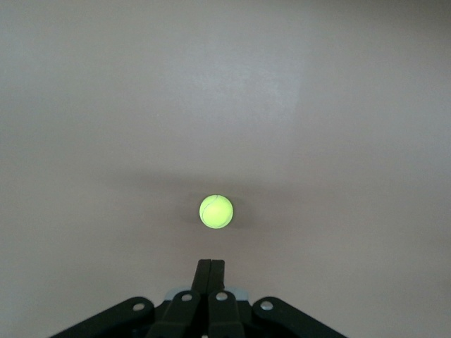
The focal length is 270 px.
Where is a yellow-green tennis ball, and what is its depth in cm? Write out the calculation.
Pixel: (216, 209)
Endpoints: (199, 211), (232, 211)
Size in the image = 232 − 199 = 33 px
Actual size ≈ 6.4 cm
Depth = focal length × actual size / size in the image = 270 × 6.4 / 33 = 52.4 cm
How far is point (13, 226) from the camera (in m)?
0.541
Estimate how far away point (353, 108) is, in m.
0.503
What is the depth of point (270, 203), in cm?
54.1
